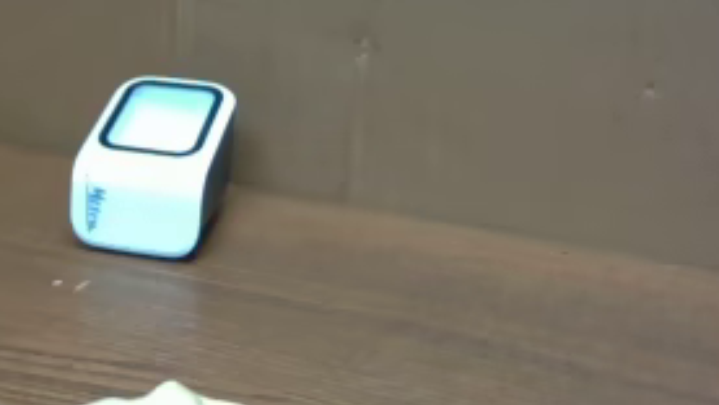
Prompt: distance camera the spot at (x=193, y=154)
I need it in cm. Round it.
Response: I'd estimate 55 centimeters.

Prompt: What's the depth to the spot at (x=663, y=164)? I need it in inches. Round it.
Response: Roughly 24 inches.

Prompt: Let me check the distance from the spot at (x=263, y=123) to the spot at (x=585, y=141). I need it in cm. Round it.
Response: Estimated: 24 centimeters.

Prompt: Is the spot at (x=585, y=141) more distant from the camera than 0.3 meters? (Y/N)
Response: Y

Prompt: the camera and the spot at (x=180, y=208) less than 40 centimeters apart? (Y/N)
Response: N

